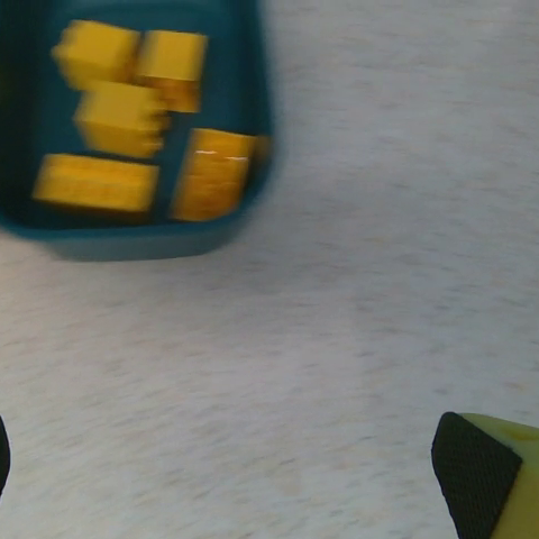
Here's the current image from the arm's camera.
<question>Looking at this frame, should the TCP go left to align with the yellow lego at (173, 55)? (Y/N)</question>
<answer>Y</answer>
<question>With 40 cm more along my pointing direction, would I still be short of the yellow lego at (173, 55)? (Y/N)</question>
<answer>N</answer>
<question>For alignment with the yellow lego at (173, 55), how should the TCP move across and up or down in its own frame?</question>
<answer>2.9 cm left / 7.4 cm up</answer>
